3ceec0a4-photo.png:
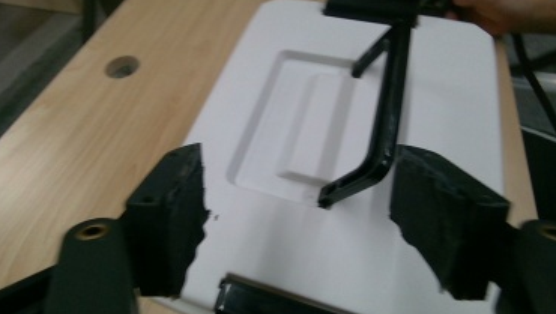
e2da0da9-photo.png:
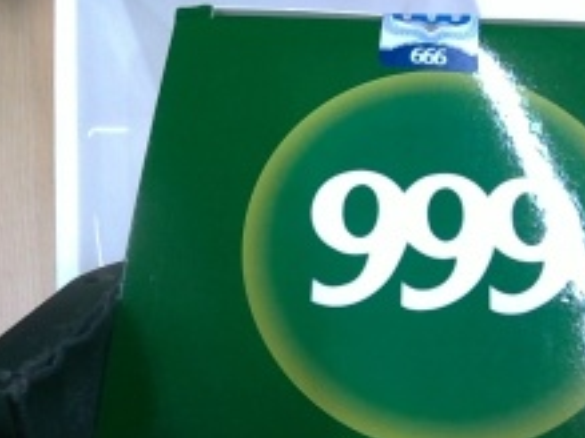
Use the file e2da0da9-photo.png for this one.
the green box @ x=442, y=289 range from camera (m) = 0.08
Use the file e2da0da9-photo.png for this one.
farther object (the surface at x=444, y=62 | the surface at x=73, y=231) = surface at x=73, y=231
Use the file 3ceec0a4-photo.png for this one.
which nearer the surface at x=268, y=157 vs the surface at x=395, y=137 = surface at x=395, y=137
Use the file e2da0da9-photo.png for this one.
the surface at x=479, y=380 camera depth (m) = 0.07
